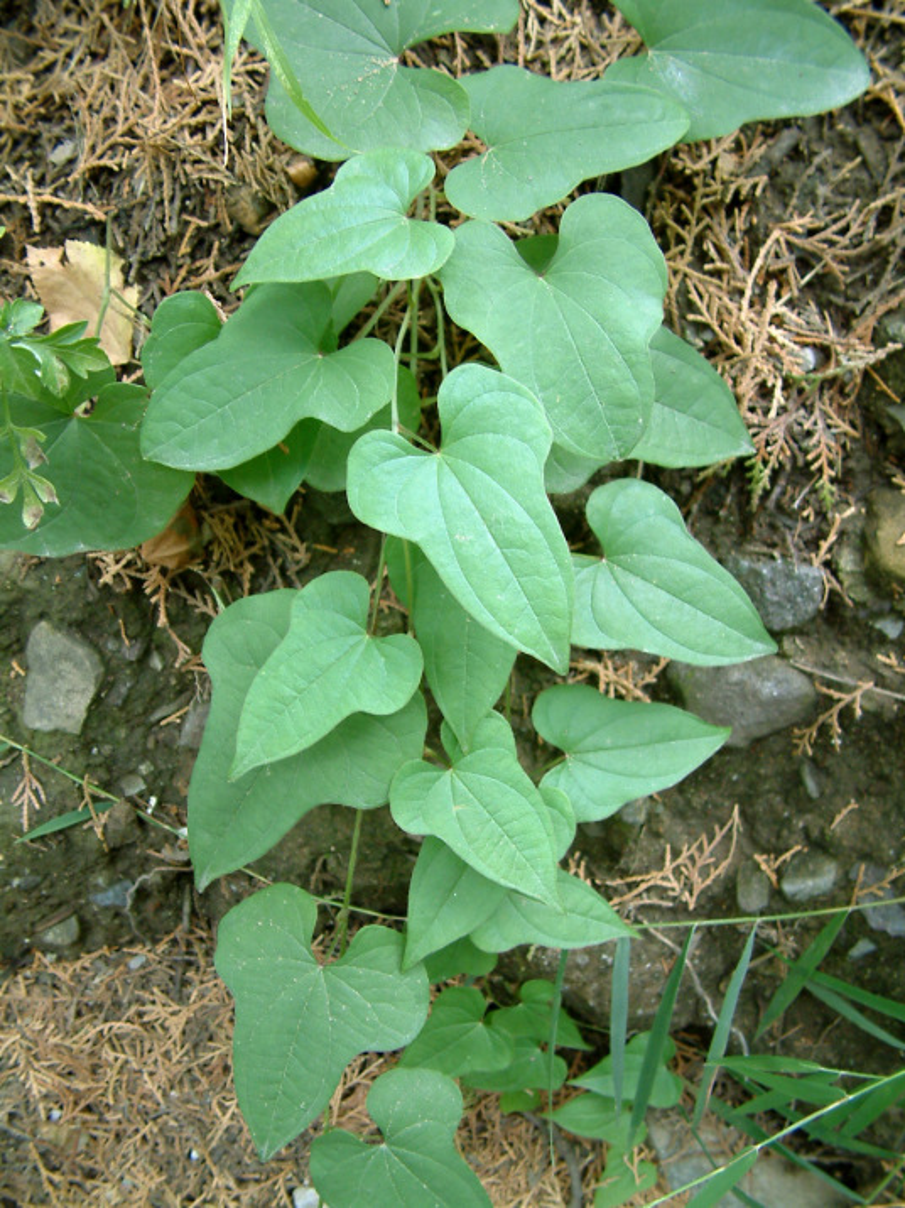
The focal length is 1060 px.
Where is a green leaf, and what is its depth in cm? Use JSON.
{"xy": [476, 507], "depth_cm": 24.3}
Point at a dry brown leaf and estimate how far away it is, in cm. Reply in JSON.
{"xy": [85, 293], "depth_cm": 31.4}
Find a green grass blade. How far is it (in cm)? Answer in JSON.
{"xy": [723, 1031], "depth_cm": 31.3}
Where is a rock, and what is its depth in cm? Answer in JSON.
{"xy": [747, 696], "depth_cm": 32.8}
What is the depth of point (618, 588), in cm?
28.9
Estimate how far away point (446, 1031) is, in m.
0.318
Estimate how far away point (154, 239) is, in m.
0.317
